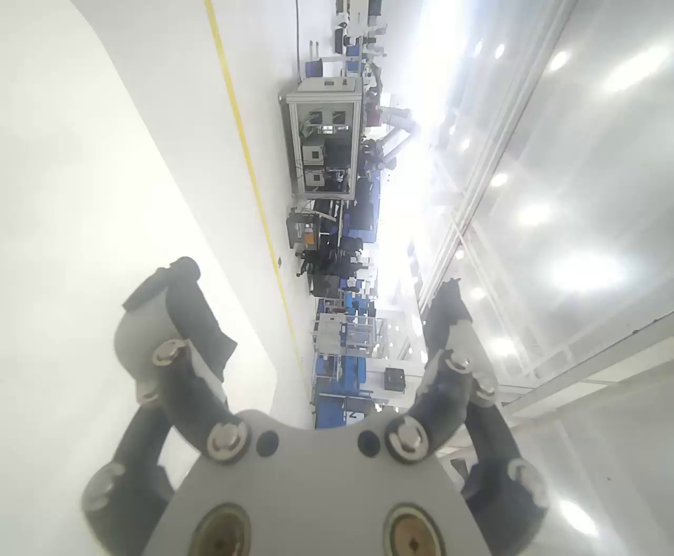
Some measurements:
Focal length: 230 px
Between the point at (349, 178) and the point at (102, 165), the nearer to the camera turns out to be the point at (102, 165).
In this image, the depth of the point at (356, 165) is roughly 3.1 metres.
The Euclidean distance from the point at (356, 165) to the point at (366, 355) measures 4.6 metres.
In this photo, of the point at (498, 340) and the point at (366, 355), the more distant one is the point at (366, 355).
